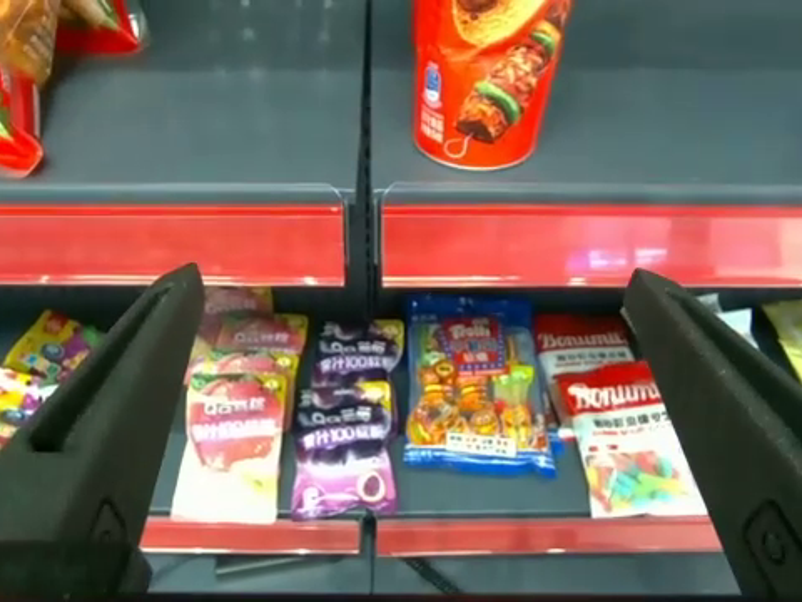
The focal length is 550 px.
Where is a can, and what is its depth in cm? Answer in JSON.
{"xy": [487, 40], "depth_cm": 23.2}
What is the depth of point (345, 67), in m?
0.354
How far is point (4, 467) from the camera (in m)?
0.073
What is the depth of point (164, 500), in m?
0.577
